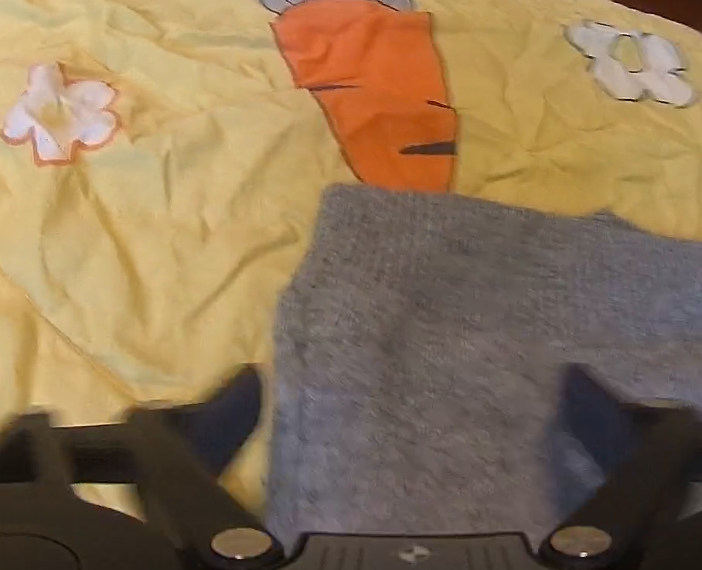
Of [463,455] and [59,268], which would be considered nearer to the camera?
[463,455]

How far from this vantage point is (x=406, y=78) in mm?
289

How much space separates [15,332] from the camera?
19.1 cm

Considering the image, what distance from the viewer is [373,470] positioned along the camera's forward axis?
0.548ft

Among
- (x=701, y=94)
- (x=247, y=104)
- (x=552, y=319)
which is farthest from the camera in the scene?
(x=701, y=94)

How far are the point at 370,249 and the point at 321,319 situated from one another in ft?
0.131

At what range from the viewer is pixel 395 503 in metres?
0.163

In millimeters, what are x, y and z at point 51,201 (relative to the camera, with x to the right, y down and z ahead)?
(-127, -32, 218)

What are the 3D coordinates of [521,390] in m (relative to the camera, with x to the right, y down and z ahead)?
(0.058, 0.037, 0.192)

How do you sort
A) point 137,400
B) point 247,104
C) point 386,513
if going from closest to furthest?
point 386,513
point 137,400
point 247,104

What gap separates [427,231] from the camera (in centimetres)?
22.9

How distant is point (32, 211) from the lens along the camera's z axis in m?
0.215

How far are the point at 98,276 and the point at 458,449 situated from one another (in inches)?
5.69

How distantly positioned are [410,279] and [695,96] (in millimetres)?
271

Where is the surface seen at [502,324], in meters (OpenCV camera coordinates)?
(0.056, 0.015, 0.208)

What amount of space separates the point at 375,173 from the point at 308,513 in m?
0.153

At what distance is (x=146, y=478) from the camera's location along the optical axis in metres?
0.078

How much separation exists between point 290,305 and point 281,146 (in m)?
0.090

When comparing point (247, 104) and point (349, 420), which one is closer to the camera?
point (349, 420)

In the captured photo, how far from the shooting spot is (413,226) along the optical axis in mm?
230

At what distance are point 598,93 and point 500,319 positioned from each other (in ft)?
0.609

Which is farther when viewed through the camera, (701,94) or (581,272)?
(701,94)

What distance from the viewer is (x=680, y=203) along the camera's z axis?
275mm
